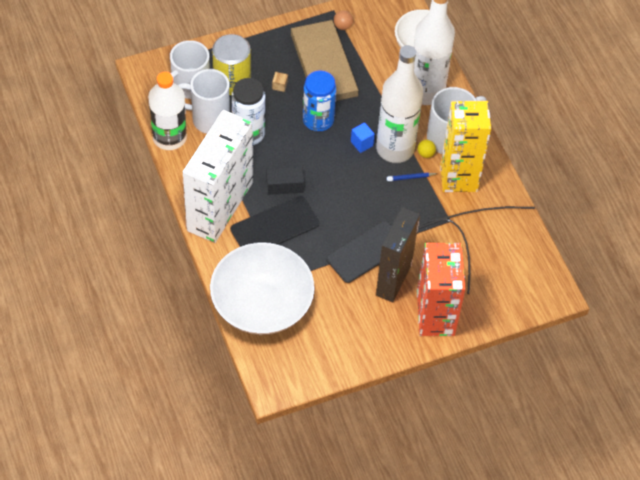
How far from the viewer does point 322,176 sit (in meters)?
3.07

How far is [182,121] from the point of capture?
304.4 cm

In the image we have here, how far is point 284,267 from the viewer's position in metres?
2.94

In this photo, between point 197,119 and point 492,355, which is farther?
point 492,355

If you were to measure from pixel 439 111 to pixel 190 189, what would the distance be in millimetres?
562

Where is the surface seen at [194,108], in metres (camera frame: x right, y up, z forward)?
(-0.244, 0.256, 3.073)

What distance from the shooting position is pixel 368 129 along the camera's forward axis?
3.08 metres

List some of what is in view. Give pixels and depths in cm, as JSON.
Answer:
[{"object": "jar", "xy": [319, 100], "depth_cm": 303.7}, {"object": "box", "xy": [218, 176], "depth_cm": 282.6}]

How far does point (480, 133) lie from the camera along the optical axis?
9.522 feet

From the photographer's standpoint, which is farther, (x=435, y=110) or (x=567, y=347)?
(x=567, y=347)

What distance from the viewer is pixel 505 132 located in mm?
4054

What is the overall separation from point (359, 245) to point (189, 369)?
0.83 m

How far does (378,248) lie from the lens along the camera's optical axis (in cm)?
298.2

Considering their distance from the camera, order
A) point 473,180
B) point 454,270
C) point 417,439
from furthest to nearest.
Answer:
point 417,439 → point 473,180 → point 454,270

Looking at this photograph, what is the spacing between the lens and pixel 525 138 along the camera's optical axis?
13.274ft

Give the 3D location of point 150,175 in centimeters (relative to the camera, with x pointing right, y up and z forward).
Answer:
(-42.4, 16.1, 394.7)

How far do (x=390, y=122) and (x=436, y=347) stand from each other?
44.0cm

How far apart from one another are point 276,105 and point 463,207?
0.43m
